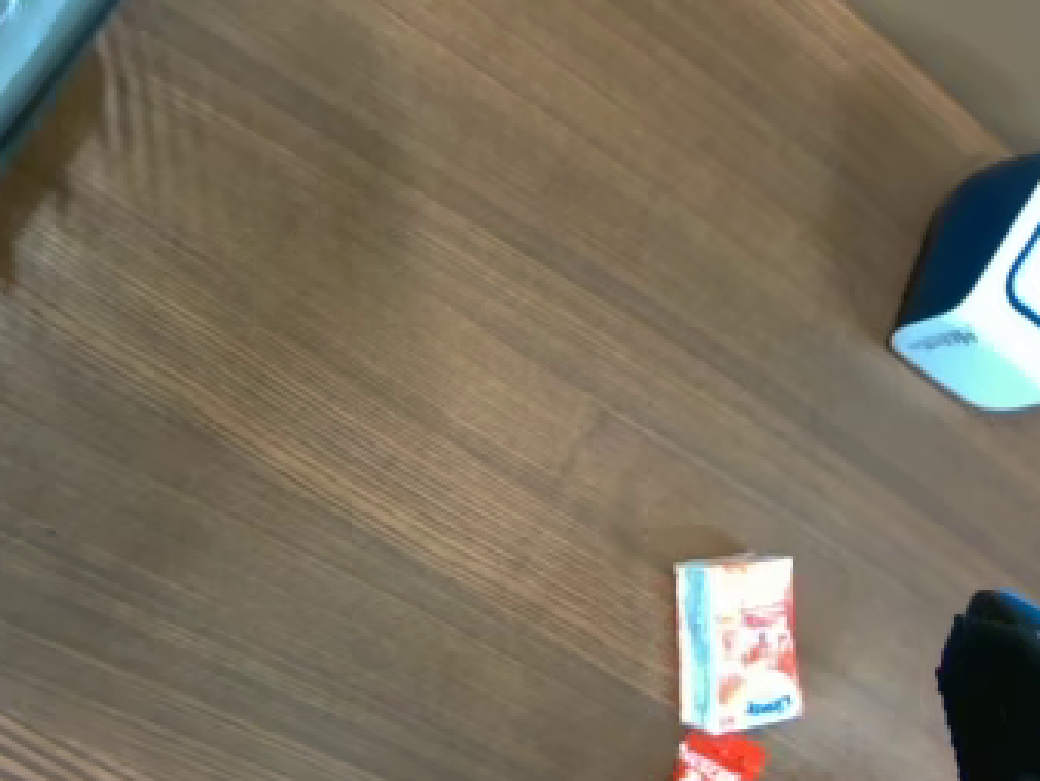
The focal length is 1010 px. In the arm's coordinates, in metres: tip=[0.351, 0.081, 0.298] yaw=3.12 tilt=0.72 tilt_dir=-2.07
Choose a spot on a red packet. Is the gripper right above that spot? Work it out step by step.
Red packet: pixel (720, 757)
Where the gripper would land: (139, 510)
Gap right in the picture ≈ 0.256 m
Gap up in the picture ≈ -0.111 m
Picture right, in the arm's axes = (cos(yaw), sin(yaw)) = (cos(3.12), sin(3.12)) = (-1.000, 0.022)
Picture up, in the arm's axes = (-sin(yaw), cos(yaw)) = (-0.022, -1.000)
Move = gap right × picture right + gap up × picture up = 0.256 × (-1.000, 0.022) + (-0.111) × (-0.022, -1.000) = (-0.254, 0.117) m
Goal = tip + move = (0.351, 0.081) + (-0.254, 0.117) = (0.097, 0.198) m
Length of the move = √((-0.254)² + 0.117²) = 0.280 m
Lined up (within 0.02 m)? 0.280 ≥ 0.02, so no
